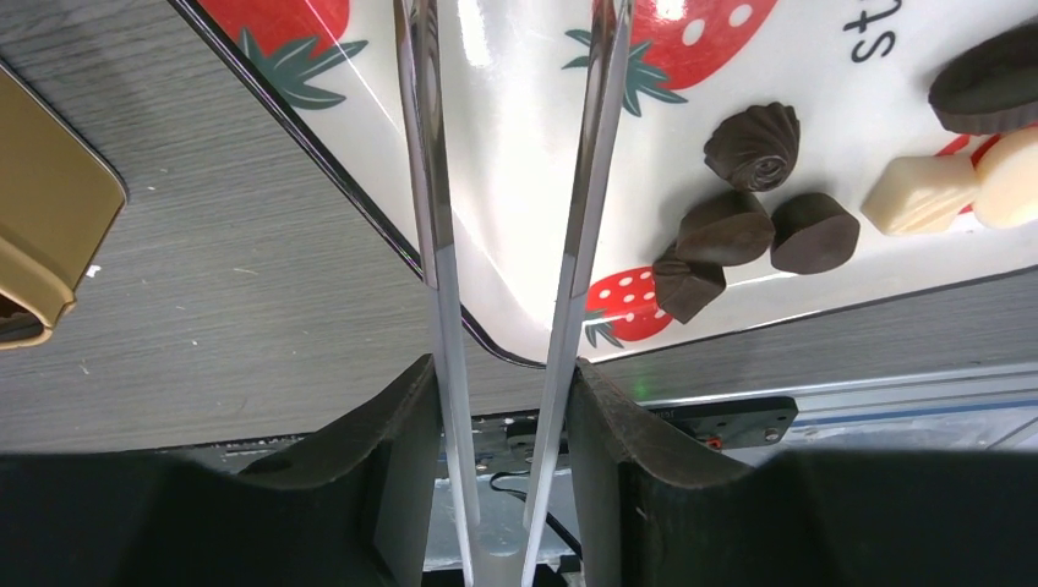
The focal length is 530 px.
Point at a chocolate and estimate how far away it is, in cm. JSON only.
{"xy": [750, 149], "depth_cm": 16.5}
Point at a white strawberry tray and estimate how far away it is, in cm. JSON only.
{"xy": [841, 58], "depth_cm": 15.4}
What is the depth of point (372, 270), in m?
0.232
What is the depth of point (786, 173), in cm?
16.6
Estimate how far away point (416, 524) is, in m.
0.103
